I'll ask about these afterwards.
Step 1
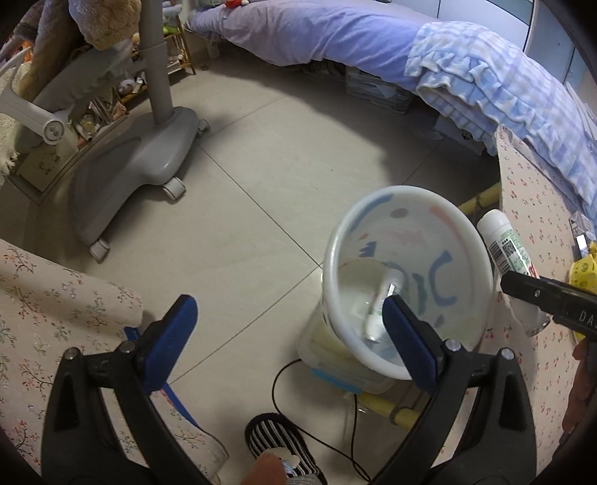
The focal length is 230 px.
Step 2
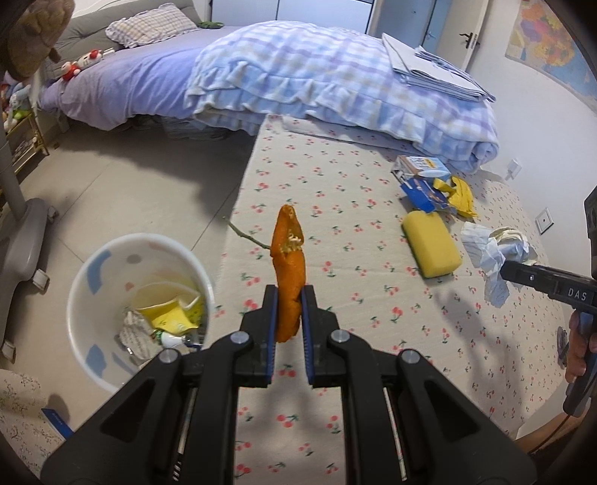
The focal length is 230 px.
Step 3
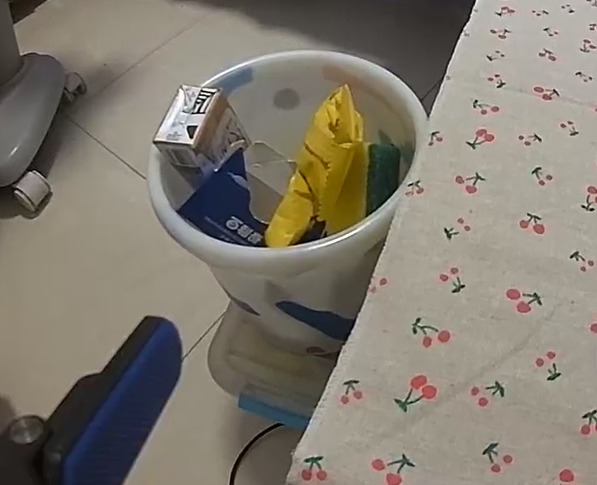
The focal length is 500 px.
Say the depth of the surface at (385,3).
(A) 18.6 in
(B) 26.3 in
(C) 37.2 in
C
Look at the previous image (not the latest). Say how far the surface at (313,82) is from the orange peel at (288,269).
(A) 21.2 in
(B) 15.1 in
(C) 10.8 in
B
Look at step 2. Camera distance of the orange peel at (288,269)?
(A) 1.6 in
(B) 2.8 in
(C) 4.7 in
C
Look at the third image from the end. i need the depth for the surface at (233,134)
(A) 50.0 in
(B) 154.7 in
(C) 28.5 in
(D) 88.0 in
C
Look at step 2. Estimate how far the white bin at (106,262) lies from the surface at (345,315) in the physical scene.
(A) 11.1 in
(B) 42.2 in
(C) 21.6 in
A
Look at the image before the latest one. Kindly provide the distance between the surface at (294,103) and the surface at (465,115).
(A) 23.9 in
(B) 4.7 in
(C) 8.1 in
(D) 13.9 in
D
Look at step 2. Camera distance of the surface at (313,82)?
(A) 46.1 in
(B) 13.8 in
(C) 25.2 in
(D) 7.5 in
B
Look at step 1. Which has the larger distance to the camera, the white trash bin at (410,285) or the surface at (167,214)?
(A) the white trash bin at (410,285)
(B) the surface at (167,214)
B
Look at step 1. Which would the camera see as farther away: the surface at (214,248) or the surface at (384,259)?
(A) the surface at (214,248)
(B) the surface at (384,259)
A
